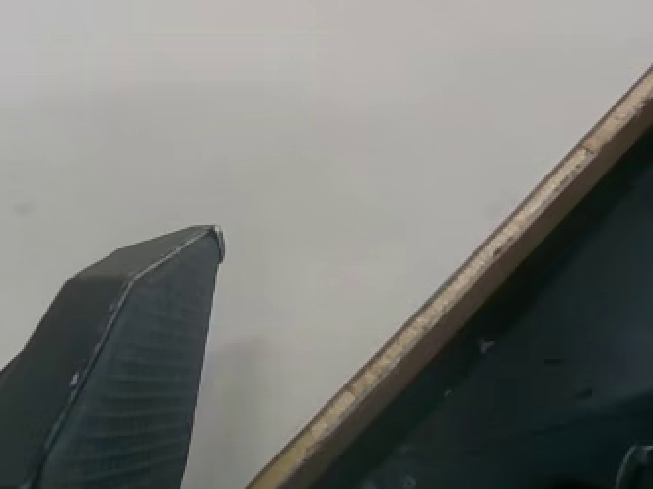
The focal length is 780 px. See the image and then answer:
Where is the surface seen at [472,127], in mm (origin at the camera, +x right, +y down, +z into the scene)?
(25, -20, 132)

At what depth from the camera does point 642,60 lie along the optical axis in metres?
0.134

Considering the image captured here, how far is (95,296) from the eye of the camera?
0.246ft

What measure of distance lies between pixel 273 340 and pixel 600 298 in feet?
2.566

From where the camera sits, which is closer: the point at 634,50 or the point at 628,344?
the point at 634,50

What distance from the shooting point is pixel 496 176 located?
0.128 m

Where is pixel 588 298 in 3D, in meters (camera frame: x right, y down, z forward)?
(0.288, 0.060, 0.840)

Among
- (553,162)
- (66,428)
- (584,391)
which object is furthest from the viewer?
(584,391)

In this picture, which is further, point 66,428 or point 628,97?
point 628,97

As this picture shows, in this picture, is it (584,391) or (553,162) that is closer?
(553,162)

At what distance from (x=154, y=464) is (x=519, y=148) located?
8.0cm

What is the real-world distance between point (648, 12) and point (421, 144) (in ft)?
0.167

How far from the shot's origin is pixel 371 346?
11.8cm

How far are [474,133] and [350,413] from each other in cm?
5.1

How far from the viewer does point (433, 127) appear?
133 millimetres

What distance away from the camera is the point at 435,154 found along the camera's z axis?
0.430 feet

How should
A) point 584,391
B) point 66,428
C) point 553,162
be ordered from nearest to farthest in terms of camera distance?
point 66,428
point 553,162
point 584,391

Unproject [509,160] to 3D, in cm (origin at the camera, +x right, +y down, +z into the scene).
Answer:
(3.1, -1.4, 12.9)

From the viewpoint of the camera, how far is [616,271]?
2.771 feet

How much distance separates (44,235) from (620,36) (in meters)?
0.106

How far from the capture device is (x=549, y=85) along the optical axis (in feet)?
0.439

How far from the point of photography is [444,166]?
0.426ft

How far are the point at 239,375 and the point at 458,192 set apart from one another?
0.045 metres
